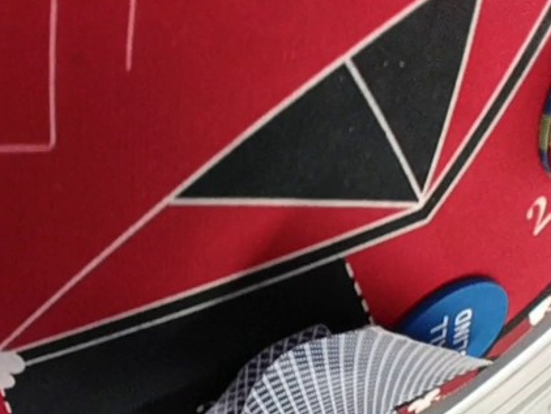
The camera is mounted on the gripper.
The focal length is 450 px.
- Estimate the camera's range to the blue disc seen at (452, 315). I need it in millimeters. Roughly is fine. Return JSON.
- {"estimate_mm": 125}
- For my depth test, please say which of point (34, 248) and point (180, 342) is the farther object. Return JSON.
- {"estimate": "point (180, 342)"}
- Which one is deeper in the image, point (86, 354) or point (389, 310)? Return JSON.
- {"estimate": "point (389, 310)"}
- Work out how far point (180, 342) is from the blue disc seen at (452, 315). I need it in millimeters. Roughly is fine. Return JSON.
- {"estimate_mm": 80}
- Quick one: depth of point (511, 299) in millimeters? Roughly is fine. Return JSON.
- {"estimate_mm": 140}
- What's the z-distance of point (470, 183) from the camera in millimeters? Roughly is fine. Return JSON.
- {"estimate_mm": 105}
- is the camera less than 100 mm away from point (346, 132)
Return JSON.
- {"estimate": true}
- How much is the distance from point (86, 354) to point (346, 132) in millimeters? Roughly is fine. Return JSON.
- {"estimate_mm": 77}
